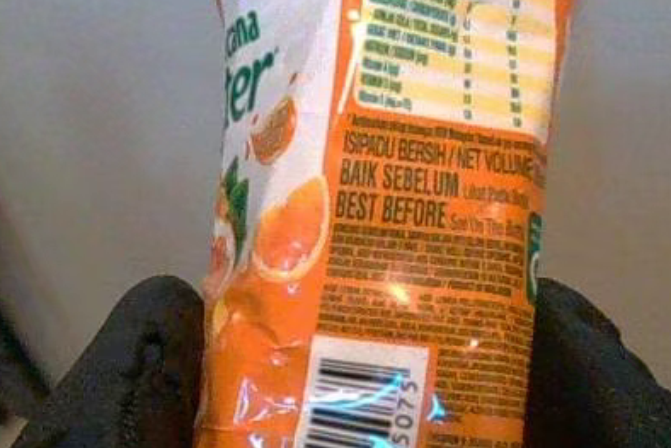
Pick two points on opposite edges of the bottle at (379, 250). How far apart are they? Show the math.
Physical span ≈ 3.6 cm
Opposite edges: (211, 243), (536, 257)
Span in pixels = sqrt((536 - 211)^2 + (257 - 243)^2) = 325 px
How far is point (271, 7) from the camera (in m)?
0.079
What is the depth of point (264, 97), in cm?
7.7
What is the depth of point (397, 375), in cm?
6.7
